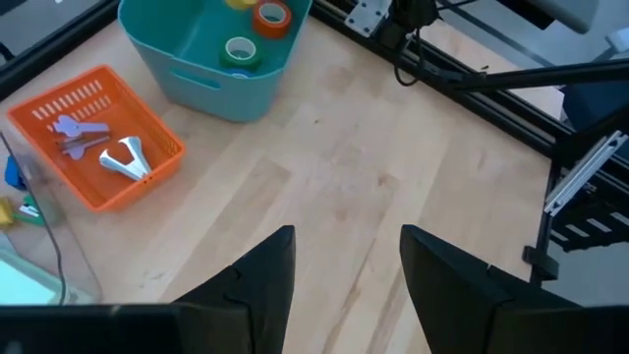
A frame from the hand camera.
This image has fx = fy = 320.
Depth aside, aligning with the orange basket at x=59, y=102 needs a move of 31 centimeters left and 2 centimeters up.
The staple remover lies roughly 35 centimeters from the fingertips.
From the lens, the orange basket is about 36 centimeters away.
